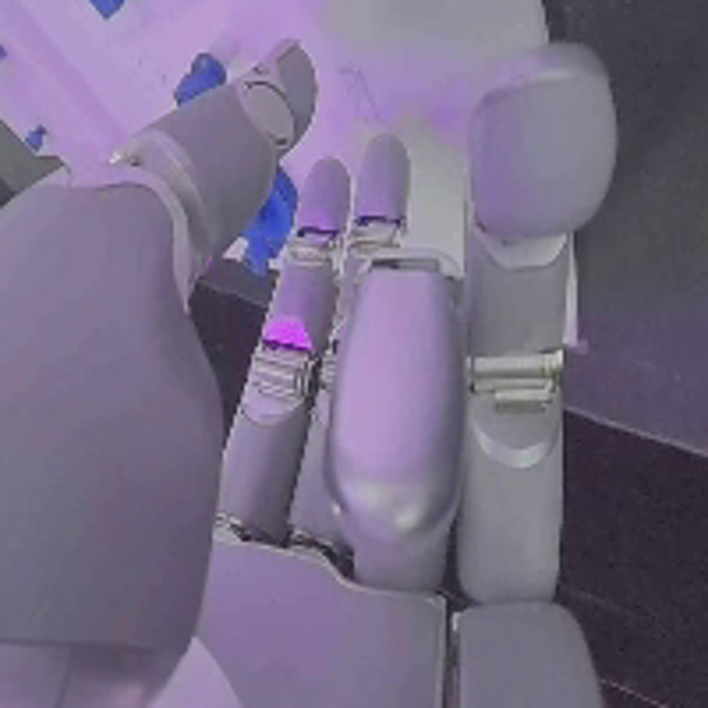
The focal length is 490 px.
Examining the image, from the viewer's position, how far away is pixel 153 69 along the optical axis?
0.18 m

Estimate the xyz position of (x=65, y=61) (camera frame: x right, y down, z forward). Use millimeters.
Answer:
(-149, -125, 201)

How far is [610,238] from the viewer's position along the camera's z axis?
159mm

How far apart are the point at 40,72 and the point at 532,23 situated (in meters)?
0.27

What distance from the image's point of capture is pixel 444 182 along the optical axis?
0.549 ft

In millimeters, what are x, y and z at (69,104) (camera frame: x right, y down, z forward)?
(-168, -121, 235)

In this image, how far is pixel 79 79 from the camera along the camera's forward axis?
21.0 centimetres

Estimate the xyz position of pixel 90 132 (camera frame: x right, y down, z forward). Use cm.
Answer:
(-16.3, -11.2, 25.4)

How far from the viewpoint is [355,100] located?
0.15 m

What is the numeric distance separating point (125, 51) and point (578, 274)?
20.5 centimetres

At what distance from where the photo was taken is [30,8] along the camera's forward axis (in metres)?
0.17

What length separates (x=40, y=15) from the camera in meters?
0.17

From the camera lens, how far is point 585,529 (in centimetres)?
61.6

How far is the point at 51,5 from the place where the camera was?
0.539ft
